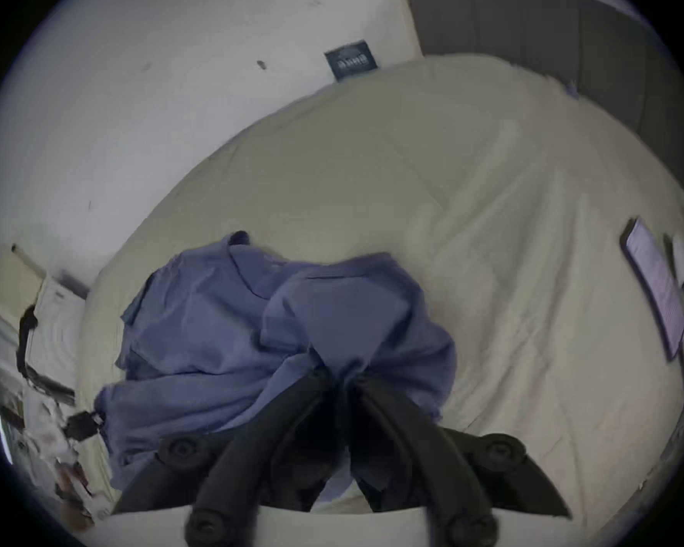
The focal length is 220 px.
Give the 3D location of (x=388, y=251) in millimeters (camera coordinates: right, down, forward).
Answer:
(39, -19, 181)

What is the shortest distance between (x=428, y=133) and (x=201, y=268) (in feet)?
1.112

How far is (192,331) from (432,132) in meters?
0.382

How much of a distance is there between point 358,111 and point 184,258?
386mm

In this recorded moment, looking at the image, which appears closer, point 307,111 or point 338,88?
point 307,111

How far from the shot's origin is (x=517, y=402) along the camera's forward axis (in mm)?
98

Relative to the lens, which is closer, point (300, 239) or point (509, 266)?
point (509, 266)

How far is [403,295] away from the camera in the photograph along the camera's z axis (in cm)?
14.4

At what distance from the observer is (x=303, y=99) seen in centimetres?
57.0

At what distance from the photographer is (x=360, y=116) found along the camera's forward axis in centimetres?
32.4

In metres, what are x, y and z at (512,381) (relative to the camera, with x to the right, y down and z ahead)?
(0.114, 0.074, 0.106)

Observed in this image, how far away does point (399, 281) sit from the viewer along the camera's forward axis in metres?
0.153

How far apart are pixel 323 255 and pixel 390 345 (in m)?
0.110

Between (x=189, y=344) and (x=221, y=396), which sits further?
(x=189, y=344)

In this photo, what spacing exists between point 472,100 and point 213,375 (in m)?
0.514

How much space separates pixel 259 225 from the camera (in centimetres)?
26.1

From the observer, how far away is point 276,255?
0.225 metres

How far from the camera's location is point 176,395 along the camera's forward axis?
16.3 centimetres

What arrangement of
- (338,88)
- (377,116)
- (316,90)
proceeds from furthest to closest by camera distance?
(316,90) > (338,88) > (377,116)

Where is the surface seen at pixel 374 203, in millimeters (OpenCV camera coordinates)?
(32, -71, 212)

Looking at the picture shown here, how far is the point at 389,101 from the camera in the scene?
322 mm

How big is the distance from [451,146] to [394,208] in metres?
0.121

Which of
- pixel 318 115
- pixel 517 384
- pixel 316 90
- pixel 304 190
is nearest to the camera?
pixel 517 384
